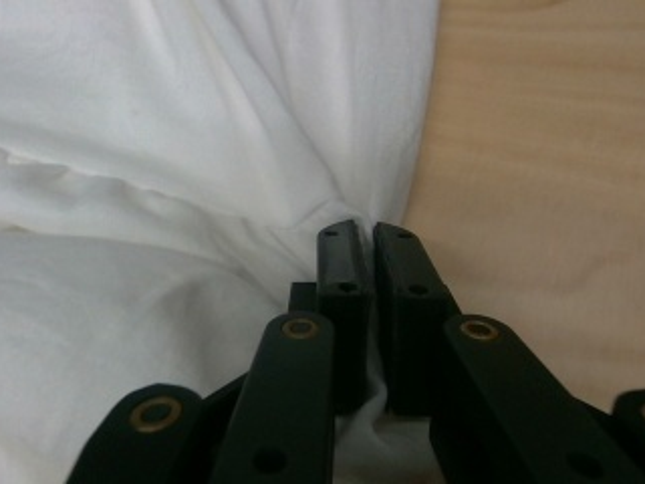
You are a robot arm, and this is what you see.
Prompt: I need the actual distance from the spot at column 402, row 73 to the spot at column 186, row 176, not the on-screen one.
Response: Approx. 8.6 centimetres

Prompt: Which sits in front relative to the camera, the spot at column 506, row 343 or the spot at column 188, row 117?
Response: The spot at column 506, row 343

Prompt: Range to the spot at column 402, row 73?
Response: Approx. 14.1 centimetres

Prompt: how far away is the spot at column 581, row 277 from the camera in this shot
Response: Approx. 12.2 centimetres

Prompt: Camera-to-spot at column 279, row 117 range?
Response: Approx. 15.1 centimetres

